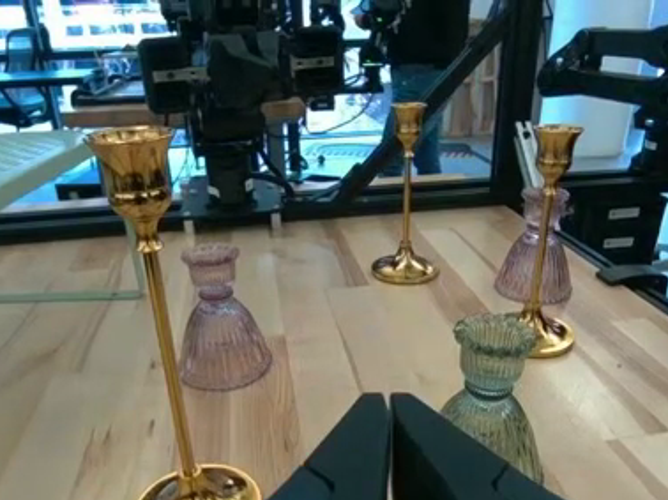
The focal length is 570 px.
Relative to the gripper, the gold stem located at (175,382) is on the left.
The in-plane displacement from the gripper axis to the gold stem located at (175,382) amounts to 9 centimeters to the left and 6 centimeters down.
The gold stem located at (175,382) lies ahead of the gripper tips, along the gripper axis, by 14 centimeters.
